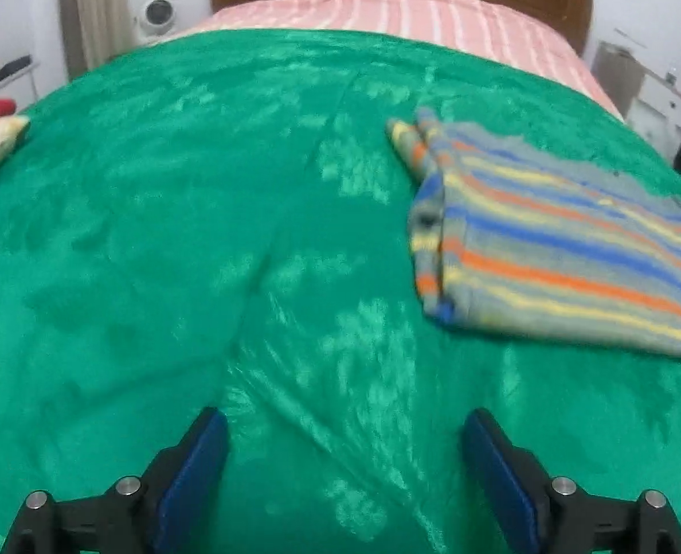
- What's nearer the camera in this picture, the striped garment near [576, 249] or the spot at pixel [540, 184]? Answer in a sentence.
- That would be the striped garment near [576, 249].
- is the spot at pixel [361, 90] more distant from the lens than the green blanket near [118, 283]
- Yes.
- What's the depth of the spot at pixel [419, 146] in this frame? Tell me briefly.
- Somewhere near 24.4cm.
- Tell me the distance from the viewpoint to the spot at pixel [436, 347]. Answer in a sentence.
- It's about 14.4cm away.
